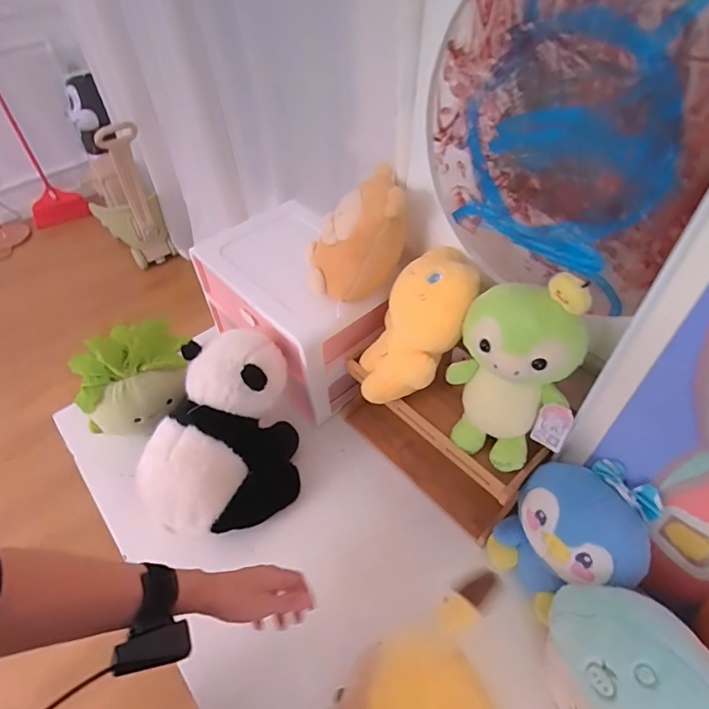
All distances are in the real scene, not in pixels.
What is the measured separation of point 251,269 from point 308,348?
0.895 feet

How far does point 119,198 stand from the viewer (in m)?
2.225

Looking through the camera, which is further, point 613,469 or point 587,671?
point 613,469

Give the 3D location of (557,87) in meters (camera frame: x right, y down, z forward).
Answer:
(0.208, -0.273, 0.477)

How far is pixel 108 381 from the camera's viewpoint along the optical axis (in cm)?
76.9

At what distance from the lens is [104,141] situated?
174.4cm

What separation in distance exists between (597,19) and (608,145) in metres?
0.111

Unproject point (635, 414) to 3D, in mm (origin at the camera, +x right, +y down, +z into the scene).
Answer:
(317, 68, 526)

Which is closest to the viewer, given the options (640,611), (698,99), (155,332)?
(698,99)

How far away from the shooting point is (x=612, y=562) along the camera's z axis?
0.526m

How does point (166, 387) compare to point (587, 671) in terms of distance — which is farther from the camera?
point (166, 387)

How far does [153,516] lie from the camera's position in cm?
71.1

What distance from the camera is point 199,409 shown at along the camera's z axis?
0.698m

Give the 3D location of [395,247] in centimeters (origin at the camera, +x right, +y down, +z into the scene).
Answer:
(5.9, -15.2, 66.4)

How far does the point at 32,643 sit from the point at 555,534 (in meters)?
0.549

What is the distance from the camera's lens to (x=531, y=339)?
515 mm

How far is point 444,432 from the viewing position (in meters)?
0.667

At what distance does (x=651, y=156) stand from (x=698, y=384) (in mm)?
225

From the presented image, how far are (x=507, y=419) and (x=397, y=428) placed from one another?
9.76 inches

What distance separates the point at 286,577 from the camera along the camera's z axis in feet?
1.904

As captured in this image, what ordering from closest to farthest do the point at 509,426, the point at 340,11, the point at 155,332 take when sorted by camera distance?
the point at 509,426
the point at 155,332
the point at 340,11

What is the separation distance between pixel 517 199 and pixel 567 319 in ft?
0.554

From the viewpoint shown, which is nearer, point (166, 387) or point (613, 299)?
point (613, 299)
